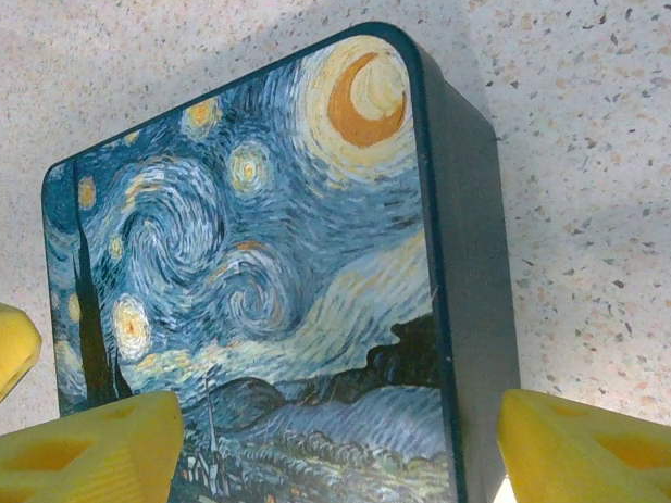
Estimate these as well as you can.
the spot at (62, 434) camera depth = 7.2 cm
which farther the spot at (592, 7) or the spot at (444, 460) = the spot at (592, 7)
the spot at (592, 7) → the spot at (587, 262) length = 8.0 cm
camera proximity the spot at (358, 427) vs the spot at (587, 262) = the spot at (358, 427)
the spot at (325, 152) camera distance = 9.8 cm
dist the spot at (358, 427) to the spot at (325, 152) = 6.3 cm
